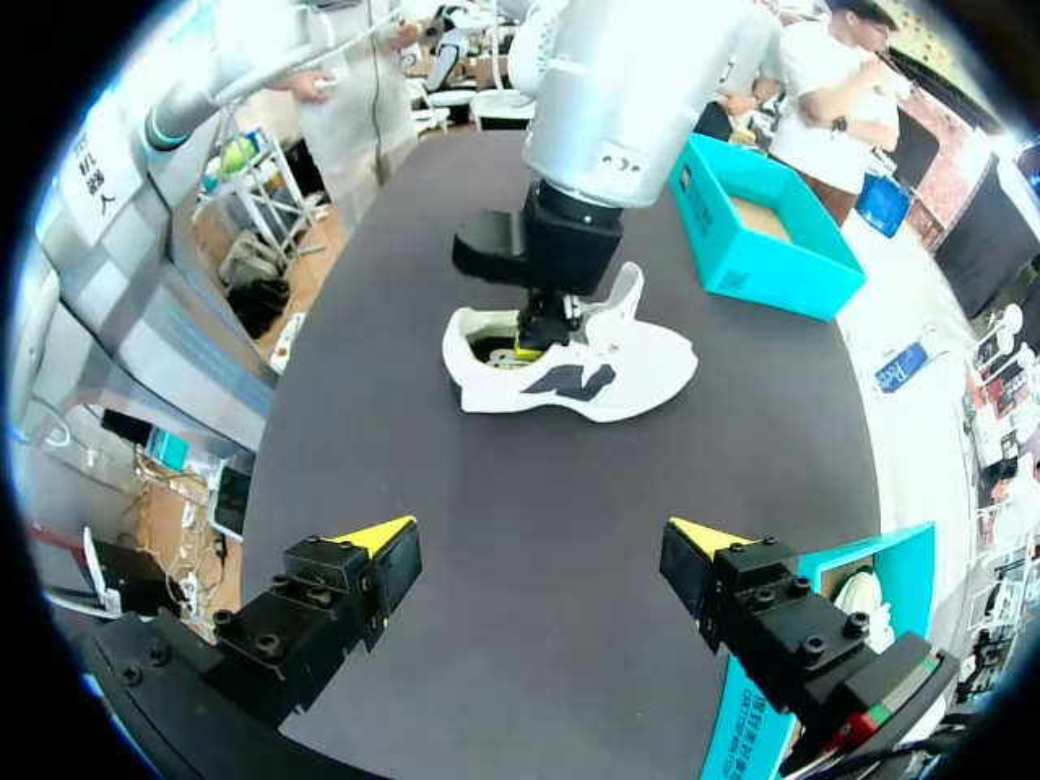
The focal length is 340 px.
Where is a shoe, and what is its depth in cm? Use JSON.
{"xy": [623, 366], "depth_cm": 34.8}
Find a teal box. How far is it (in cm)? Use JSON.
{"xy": [810, 275], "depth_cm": 39.6}
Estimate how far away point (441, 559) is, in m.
0.327
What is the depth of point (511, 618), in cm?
30.4
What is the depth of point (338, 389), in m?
0.405
